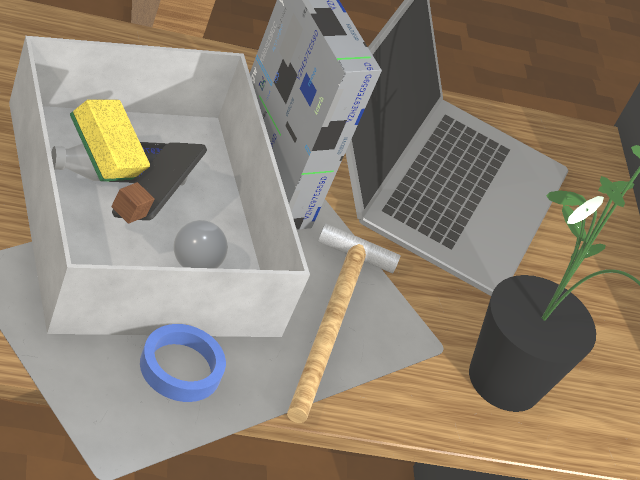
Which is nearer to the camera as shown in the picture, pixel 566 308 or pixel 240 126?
pixel 566 308

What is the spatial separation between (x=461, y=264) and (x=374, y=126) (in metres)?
0.224

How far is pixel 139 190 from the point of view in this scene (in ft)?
6.764

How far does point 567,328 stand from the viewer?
209.5 cm

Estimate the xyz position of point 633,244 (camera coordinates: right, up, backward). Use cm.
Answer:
(46.0, -0.7, -245.6)

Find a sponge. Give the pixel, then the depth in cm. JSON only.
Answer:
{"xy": [109, 140], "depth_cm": 210.7}

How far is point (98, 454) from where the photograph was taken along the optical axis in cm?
190.0

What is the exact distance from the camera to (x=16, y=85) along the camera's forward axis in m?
2.210

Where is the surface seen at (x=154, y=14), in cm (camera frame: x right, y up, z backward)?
(-35.4, 48.3, -358.2)

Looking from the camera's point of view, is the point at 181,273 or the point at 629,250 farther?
the point at 629,250

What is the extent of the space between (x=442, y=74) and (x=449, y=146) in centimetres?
176.6

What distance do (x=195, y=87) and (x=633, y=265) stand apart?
683mm

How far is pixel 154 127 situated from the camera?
2.301m

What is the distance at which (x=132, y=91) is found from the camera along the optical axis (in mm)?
2279

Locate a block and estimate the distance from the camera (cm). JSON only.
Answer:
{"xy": [132, 202], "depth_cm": 204.2}

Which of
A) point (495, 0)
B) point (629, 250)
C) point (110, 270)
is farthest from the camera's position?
point (495, 0)

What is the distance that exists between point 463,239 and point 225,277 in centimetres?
45.9

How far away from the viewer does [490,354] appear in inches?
82.46

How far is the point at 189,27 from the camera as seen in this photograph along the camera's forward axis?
3586 millimetres
